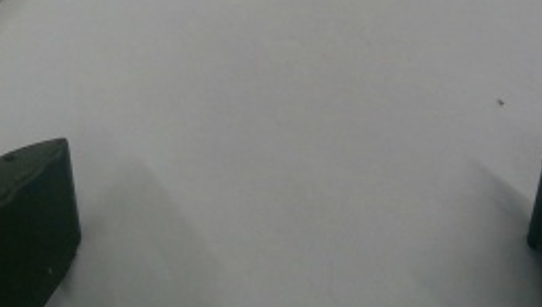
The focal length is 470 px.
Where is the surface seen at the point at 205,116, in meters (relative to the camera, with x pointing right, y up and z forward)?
(-0.015, 0.009, 0.109)

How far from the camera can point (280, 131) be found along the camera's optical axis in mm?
108

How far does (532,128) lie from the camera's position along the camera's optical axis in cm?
11.0

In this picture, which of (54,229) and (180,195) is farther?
(180,195)

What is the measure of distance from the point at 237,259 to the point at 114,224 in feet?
0.089

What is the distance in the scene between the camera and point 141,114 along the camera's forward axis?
0.109 metres

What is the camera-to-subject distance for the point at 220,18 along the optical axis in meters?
0.120

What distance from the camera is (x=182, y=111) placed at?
0.358ft

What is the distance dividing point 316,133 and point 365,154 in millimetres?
12

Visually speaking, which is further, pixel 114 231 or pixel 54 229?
pixel 114 231

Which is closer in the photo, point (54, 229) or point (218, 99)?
point (54, 229)

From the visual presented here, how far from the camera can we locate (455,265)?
0.319 feet

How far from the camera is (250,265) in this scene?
0.314 ft

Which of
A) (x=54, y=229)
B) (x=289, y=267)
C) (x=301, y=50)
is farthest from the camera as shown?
(x=301, y=50)

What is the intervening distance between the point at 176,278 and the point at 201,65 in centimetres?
5.1

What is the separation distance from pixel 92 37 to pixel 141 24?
0.51 inches

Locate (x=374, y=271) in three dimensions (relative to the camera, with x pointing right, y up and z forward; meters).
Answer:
(0.021, -0.024, 0.096)

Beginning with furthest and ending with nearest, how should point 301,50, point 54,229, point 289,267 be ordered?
point 301,50, point 289,267, point 54,229

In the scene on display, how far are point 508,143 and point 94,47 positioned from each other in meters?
0.103

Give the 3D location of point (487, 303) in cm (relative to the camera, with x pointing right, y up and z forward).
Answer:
(4.3, -3.0, 9.5)

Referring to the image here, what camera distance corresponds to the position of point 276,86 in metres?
0.112

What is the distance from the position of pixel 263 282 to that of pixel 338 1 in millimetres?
75

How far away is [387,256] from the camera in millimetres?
97
